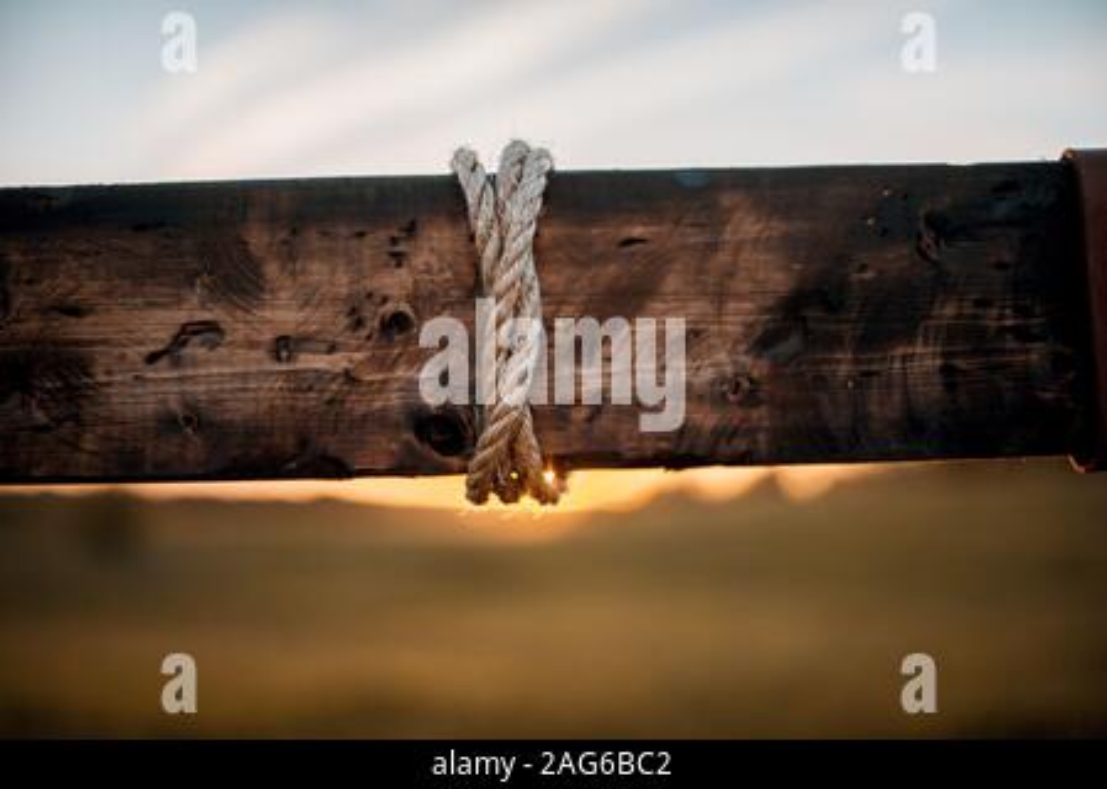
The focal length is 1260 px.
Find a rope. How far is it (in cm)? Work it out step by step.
Position in the image: (511, 302)
Endpoints: (509, 144), (511, 501)
Span in pixels = sqrt((511 - 509)**2 + (501 - 144)**2) = 357 px
True span ~ 18.0 cm
Distance from the camera = focal length * true span / span in pixels = 1260 * 18.0 / 357 = 63.5 cm
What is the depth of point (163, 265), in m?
0.658
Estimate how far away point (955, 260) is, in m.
0.653
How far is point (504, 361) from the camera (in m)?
0.632
